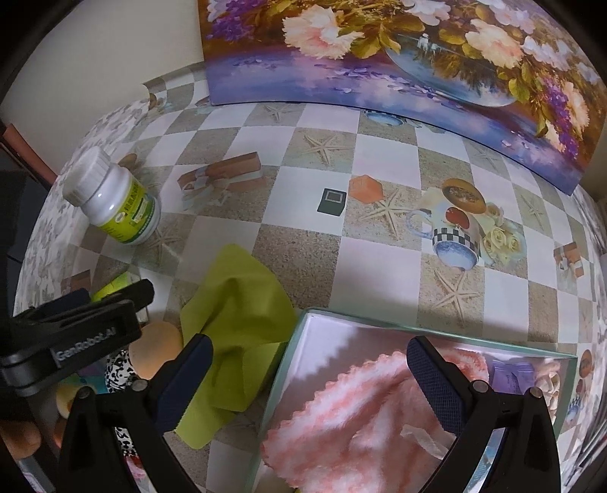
1. How far is the checked tablecloth @ x=304, y=242 located from the box @ x=299, y=334? A rough figure will do.
The distance of the checked tablecloth @ x=304, y=242 from the box @ x=299, y=334 is about 7 centimetres.
2. How far is the point at x=202, y=197 located from the point at x=427, y=168? A rough figure will do.
The distance of the point at x=202, y=197 from the point at x=427, y=168 is about 22 centimetres.
3. How far is the green cloth @ x=235, y=315 located from the point at x=216, y=392? A rough figure will do.
The distance of the green cloth @ x=235, y=315 from the point at x=216, y=392 is about 6 centimetres.
4. How far is the point at x=437, y=147 located from the point at x=317, y=235? A rough figure will do.
The distance of the point at x=437, y=147 from the point at x=317, y=235 is about 18 centimetres.
5. How far is the point at x=392, y=384 located from the point at x=478, y=146? A rough figure will do.
The distance of the point at x=392, y=384 from the point at x=478, y=146 is about 29 centimetres.
